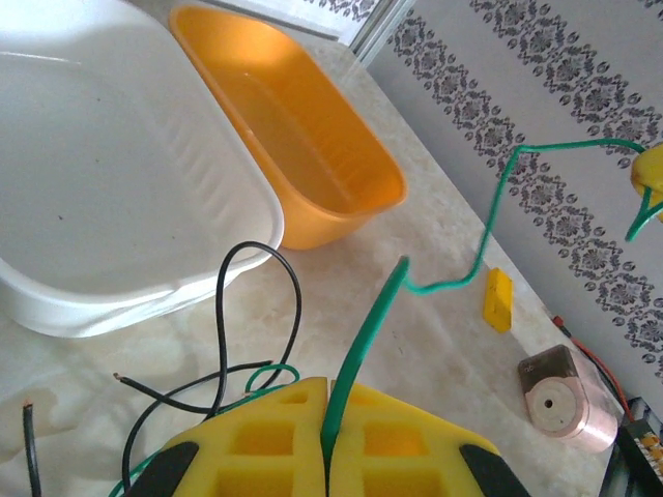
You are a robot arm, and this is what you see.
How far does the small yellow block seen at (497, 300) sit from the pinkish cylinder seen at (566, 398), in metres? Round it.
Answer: 0.13
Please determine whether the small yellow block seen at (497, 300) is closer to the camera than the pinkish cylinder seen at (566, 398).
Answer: no
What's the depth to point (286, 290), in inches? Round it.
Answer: 13
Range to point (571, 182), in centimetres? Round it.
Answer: 59
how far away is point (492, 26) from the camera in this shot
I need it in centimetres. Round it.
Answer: 62
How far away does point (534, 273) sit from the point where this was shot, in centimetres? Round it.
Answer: 64
